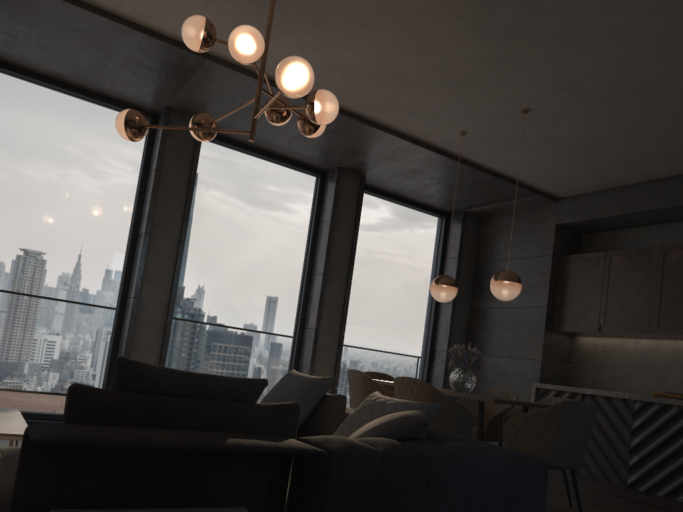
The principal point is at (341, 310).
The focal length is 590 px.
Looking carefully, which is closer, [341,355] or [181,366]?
[181,366]

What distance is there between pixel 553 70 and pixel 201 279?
3.69m

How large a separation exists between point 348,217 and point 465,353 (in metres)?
2.49

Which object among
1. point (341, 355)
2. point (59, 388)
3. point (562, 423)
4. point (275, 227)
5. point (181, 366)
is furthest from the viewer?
point (341, 355)

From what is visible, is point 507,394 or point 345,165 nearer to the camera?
point 507,394

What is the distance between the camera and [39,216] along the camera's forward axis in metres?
5.16

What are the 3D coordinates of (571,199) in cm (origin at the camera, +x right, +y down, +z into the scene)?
(255, -123, 654)

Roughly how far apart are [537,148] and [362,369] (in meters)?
3.12

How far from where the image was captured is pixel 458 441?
2663 mm

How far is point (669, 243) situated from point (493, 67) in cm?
314

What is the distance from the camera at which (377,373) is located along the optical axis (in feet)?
18.8

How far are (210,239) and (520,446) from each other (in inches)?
145

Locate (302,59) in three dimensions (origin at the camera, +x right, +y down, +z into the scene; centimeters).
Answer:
(-18, -118, 276)

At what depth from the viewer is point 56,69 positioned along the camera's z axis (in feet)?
16.4

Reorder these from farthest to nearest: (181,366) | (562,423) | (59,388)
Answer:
(181,366) → (59,388) → (562,423)

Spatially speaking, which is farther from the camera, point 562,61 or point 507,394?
point 507,394

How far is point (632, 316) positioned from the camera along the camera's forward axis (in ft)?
19.2

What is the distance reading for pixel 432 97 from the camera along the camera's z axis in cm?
469

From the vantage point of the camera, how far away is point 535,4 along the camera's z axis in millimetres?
3393

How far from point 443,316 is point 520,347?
3.56ft

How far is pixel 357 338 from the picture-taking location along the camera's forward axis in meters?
6.96

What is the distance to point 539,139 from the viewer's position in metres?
5.19

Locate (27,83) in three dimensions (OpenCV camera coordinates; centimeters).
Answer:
(-273, -197, 512)
